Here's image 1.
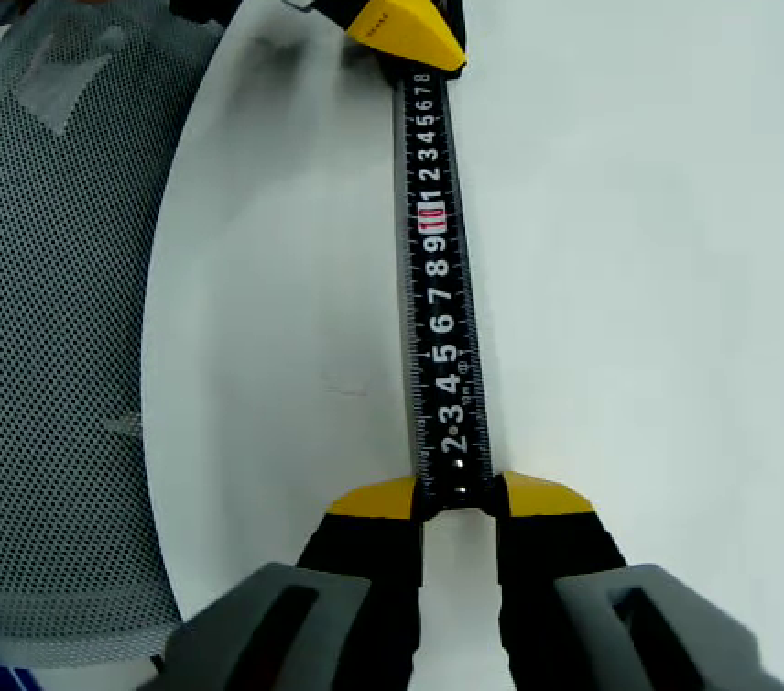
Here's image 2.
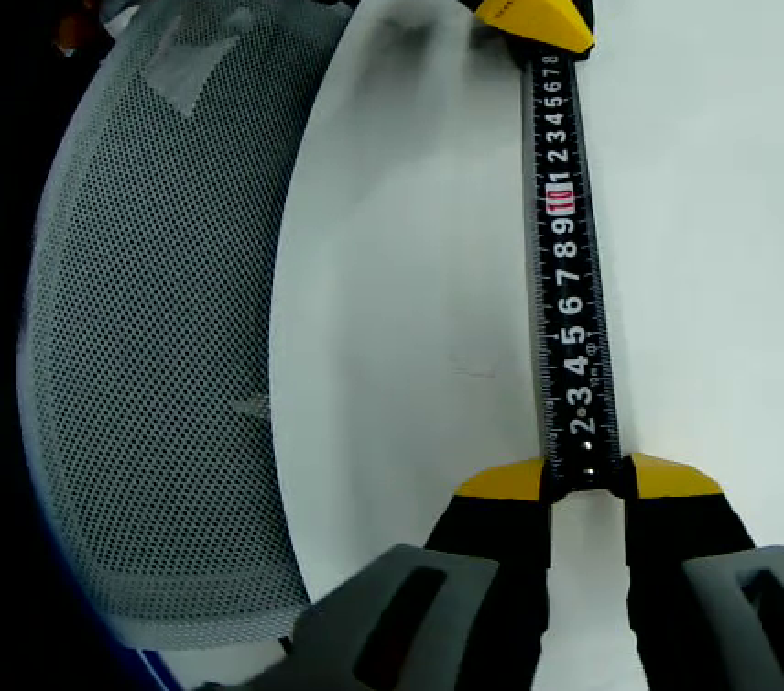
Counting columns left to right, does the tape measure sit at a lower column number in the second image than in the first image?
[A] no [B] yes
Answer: A
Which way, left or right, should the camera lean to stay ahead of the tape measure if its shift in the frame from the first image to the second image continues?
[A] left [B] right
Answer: B
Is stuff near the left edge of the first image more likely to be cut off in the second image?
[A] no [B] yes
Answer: A
